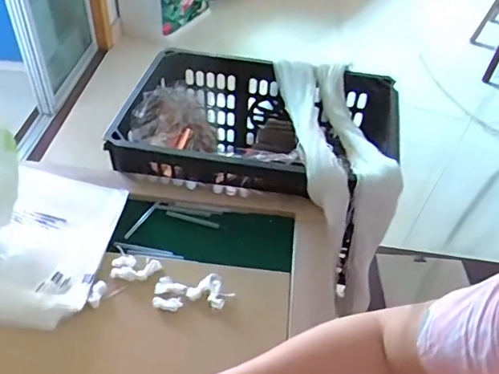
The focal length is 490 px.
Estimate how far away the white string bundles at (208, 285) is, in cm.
58.0
